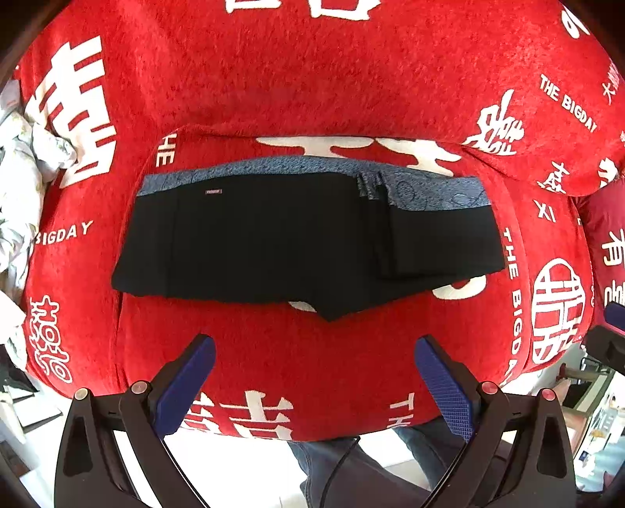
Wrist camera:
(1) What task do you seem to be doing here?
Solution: Folding a black garment
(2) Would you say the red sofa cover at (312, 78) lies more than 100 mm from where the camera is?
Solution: Yes.
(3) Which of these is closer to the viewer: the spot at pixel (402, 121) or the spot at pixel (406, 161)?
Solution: The spot at pixel (402, 121).
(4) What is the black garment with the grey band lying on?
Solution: Red fabric with white lettering
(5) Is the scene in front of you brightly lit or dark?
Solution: Brightly lit
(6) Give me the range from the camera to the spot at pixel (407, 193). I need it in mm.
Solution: Approx. 301 mm.
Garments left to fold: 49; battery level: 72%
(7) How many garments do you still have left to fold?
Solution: I have 49 garments left to fold.
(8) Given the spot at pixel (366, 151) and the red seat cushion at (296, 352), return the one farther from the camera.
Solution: The spot at pixel (366, 151).
